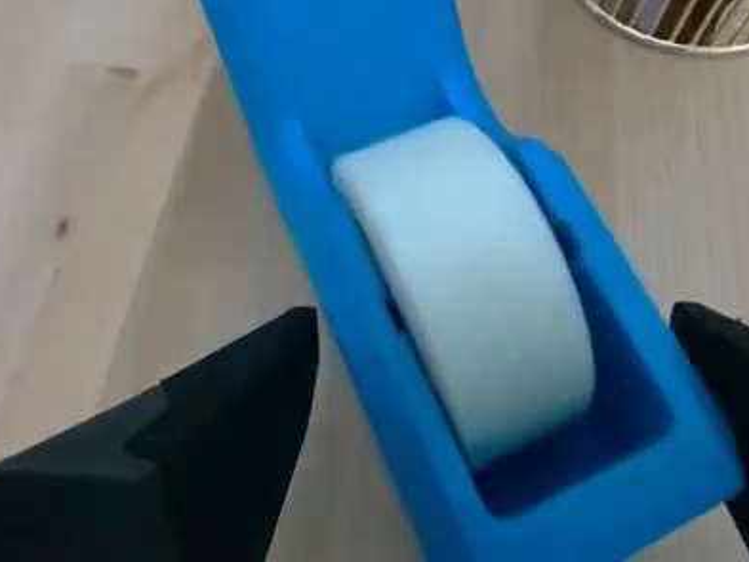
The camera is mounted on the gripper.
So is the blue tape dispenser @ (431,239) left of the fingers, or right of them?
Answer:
left
